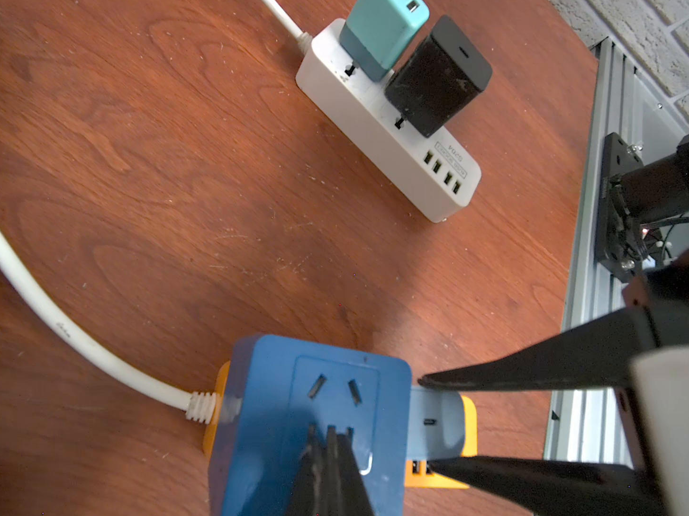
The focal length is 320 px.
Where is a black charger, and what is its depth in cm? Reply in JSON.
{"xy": [444, 75], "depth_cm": 19.6}
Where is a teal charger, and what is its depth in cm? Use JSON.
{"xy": [390, 12], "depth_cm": 18.8}
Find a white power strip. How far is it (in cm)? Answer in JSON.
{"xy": [428, 166], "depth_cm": 22.9}
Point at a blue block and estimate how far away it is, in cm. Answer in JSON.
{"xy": [267, 416], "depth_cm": 9.2}
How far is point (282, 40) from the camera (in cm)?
22.9
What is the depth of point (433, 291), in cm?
24.4
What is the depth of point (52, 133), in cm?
16.1
